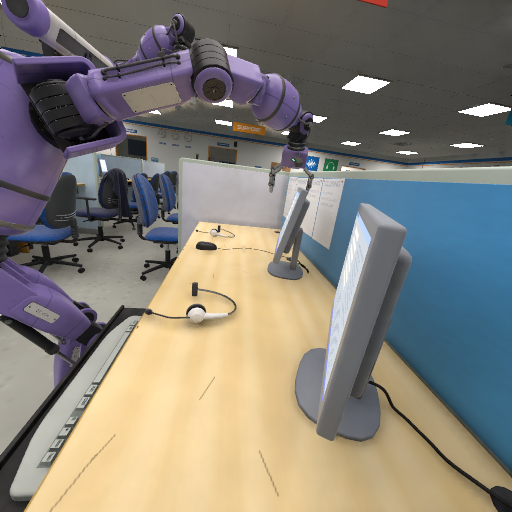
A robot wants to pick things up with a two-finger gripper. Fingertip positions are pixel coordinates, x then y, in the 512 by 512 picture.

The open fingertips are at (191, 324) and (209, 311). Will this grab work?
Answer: Yes

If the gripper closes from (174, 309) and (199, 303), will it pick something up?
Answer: No

